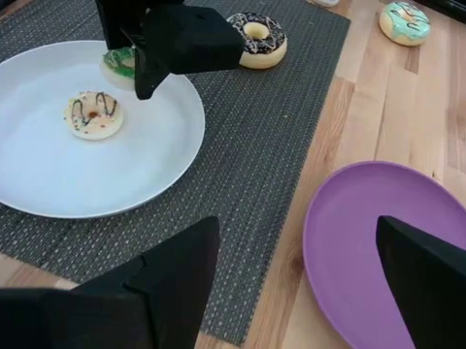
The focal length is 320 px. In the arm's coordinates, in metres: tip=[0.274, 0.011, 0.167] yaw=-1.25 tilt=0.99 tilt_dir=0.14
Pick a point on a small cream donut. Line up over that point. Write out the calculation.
Small cream donut: at (93, 111)
Going straight down, the gripper lands at: (230, 324)
Gap right in the picture ~ -0.140 m
Gap up in the picture ~ 0.161 m
Picture right, in the arm's axes = (cos(yaw), sin(yaw)) = (cos(-1.25), sin(-1.25)) = (0.315, -0.949)
Picture up, in the arm's axes = (-sin(yaw), cos(yaw)) = (0.949, 0.315)
Move = gap right * picture right + gap up * picture up = -0.140 * (0.315, -0.949) + 0.161 * (0.949, 0.315) = (0.109, 0.184) m
New position = tip + move = (0.274, 0.011) + (0.109, 0.184) = (0.383, 0.195) m
Length of the move = sqrt(0.109**2 + 0.184**2) = 0.214 m
Lined up before the move (within 0.02 m)? 0.214 >= 0.02, so no
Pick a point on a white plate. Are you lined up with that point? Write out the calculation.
White plate: at (61, 175)
Going straight down, the gripper lands at: (230, 324)
Gap right in the picture ~ -0.153 m
Gap up in the picture ~ 0.105 m
Picture right, in the arm's axes = (cos(yaw), sin(yaw)) = (cos(-1.25), sin(-1.25)) = (0.315, -0.949)
Picture up, in the arm's axes = (-sin(yaw), cos(yaw)) = (0.949, 0.315)
Move = gap right * picture right + gap up * picture up = -0.153 * (0.315, -0.949) + 0.105 * (0.949, 0.315) = (0.051, 0.178) m
New position = tip + move = (0.274, 0.011) + (0.051, 0.178) = (0.325, 0.189) m
Length of the move = sqrt(0.051**2 + 0.178**2) = 0.185 m
Lined up (within 0.02 m)? 0.185 >= 0.02, so no
